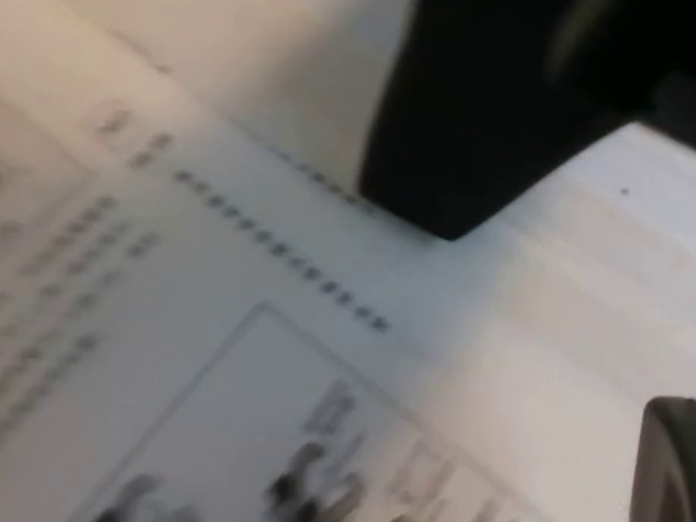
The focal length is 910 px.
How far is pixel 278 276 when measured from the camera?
7.68 inches

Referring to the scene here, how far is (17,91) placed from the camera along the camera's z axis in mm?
208

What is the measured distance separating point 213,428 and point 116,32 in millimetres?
96

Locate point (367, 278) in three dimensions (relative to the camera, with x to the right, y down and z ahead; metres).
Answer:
(0.004, 0.004, 0.197)

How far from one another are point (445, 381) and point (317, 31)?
0.087 meters

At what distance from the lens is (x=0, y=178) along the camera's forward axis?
20.1 centimetres

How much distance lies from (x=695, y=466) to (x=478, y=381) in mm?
103

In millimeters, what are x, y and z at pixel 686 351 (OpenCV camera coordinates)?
(74, 20, 201)

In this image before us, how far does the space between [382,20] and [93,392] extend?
0.106 m

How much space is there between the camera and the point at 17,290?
0.619 ft

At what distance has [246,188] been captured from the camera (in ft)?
0.667

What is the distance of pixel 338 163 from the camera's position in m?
0.206

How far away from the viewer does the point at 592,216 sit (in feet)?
0.687

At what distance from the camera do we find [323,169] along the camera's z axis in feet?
0.674

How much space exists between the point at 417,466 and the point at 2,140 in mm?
115

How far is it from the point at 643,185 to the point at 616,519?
7.5 centimetres

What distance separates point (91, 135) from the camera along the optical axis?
0.678 ft

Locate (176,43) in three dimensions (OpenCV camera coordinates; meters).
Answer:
(-0.040, -0.051, 0.214)
